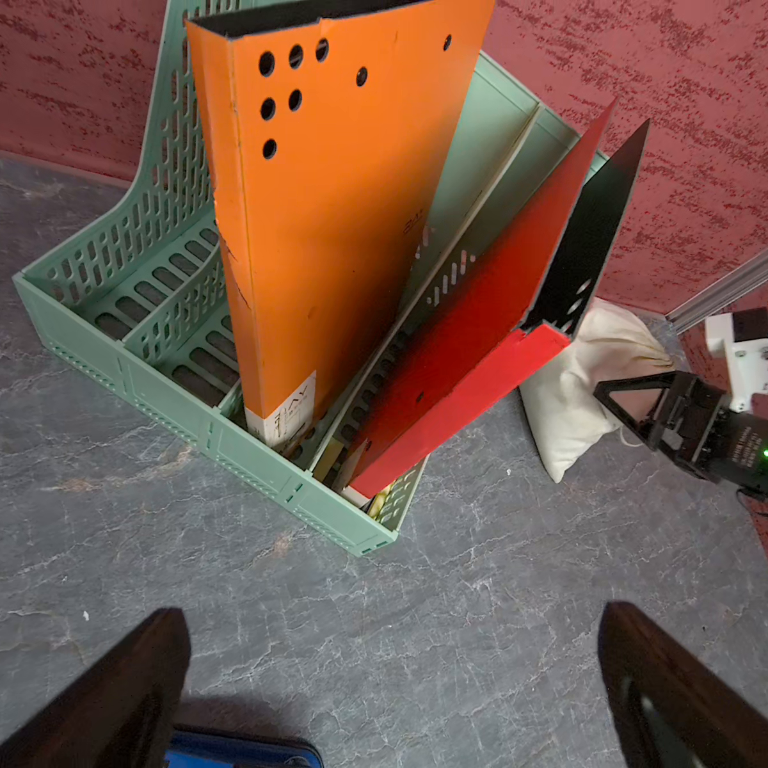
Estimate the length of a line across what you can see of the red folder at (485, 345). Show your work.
Physical size: about 27.1 cm
Opposite edges: (356, 500), (639, 163)
Apparent size = sqrt((639 - 356)^2 + (500 - 163)^2) = 440 px
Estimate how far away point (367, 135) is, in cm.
23.5
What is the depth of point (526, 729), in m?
0.399
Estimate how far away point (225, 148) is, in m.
0.171
